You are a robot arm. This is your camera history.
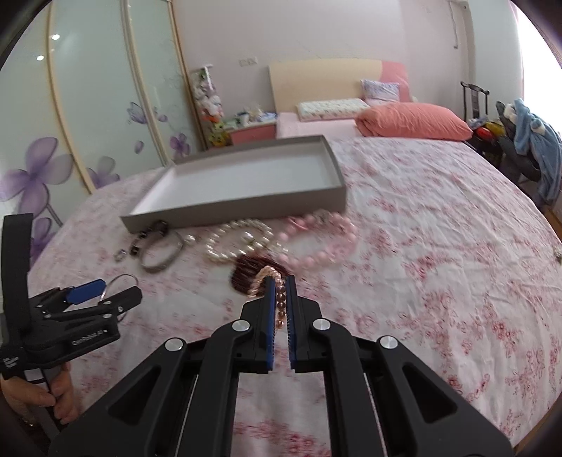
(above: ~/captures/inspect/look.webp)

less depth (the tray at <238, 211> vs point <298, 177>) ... The tray at <238, 211>
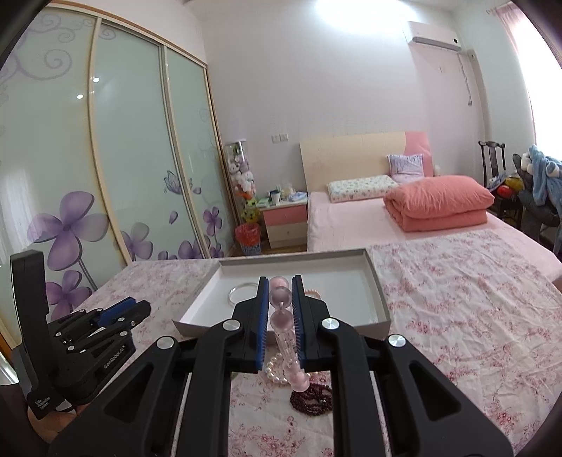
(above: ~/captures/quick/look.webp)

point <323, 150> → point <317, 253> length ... 1935 millimeters
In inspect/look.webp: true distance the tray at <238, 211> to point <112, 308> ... 172 millimeters
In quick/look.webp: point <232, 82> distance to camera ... 2029 millimeters
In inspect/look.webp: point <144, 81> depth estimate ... 1126 millimeters
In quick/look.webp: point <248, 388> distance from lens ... 208 millimeters
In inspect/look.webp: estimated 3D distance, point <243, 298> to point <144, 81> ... 1816 millimeters
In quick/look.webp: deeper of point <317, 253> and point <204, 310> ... Point <317, 253>
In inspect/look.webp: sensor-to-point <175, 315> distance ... 172 millimeters
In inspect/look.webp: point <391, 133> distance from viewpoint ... 996 millimeters
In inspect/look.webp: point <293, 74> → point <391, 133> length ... 1352 millimeters
